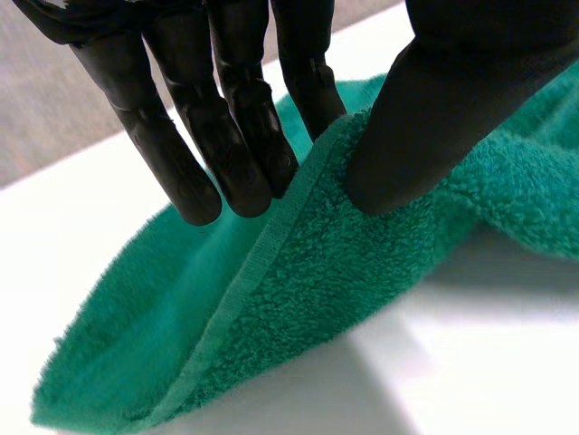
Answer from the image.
Input: Work out which of the point at x=19, y=218 and the point at x=44, y=322 is closer to the camera.
Output: The point at x=44, y=322
Input: In terms of distance from the camera, by what margin does the point at x=58, y=147 exceed the point at x=445, y=388?
Output: 0.390 m
Input: how much farther is the point at x=26, y=246 compared to the point at x=417, y=376
Output: 0.196 m
Input: Guess how far the point at x=42, y=241 is from the lens.
Output: 0.368 m
Input: Measure the straight-line distance from the point at x=19, y=218 to the point at x=445, y=388.
Output: 0.477 m
